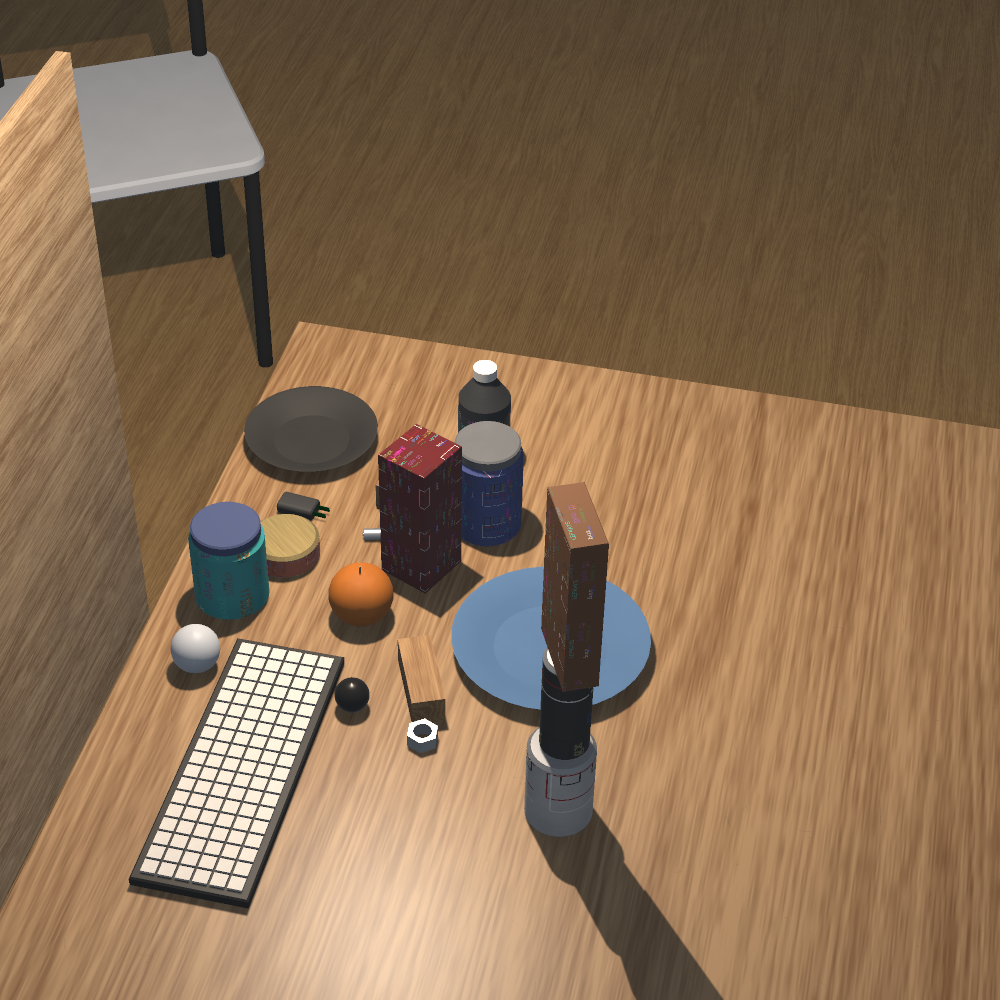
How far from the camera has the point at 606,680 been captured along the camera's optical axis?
90.98 inches

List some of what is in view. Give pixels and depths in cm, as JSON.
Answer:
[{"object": "can", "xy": [563, 716], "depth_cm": 204.0}, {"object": "jar", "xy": [491, 483], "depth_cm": 241.4}]

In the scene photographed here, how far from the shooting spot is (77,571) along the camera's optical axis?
9.736ft

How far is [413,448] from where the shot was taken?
2340 millimetres

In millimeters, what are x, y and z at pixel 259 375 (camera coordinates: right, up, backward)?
(-456, 236, -3806)

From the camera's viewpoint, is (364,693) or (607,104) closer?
(364,693)

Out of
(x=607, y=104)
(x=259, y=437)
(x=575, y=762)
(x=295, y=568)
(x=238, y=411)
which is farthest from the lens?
(x=607, y=104)

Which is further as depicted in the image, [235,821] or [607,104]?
[607,104]

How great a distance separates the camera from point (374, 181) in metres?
4.308

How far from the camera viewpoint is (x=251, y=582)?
235.5 cm

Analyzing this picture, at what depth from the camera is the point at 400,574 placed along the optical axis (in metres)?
2.436

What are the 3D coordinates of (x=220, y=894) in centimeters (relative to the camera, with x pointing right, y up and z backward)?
(-28.9, -40.7, -207.4)

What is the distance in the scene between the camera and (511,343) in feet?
12.773

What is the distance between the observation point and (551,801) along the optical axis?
2.113 meters

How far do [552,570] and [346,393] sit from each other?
2.619 feet

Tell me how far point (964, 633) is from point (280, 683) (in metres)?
0.811

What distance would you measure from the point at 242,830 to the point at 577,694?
0.401 metres

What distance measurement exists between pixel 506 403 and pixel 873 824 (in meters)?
0.708
